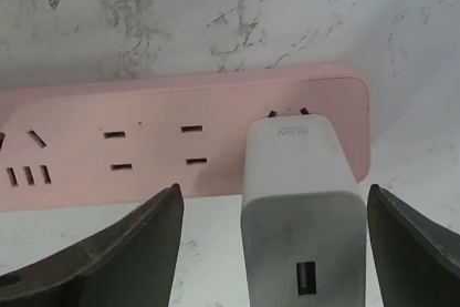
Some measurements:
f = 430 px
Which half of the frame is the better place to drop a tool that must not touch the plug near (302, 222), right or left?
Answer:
left
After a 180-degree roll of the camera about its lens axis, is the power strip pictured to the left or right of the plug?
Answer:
right
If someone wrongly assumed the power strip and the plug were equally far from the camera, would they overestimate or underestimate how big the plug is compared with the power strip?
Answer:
overestimate
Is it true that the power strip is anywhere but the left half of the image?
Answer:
no
